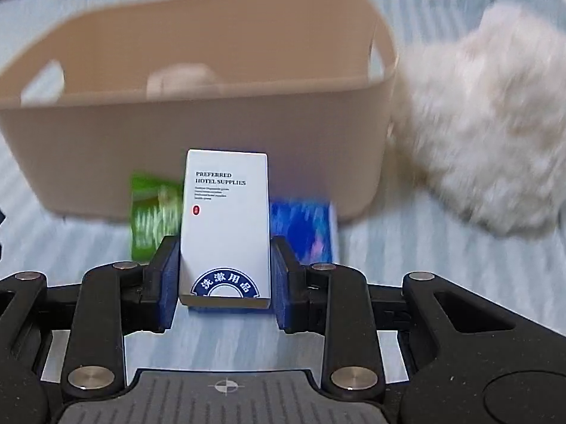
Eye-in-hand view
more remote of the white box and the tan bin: The tan bin
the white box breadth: 28 mm
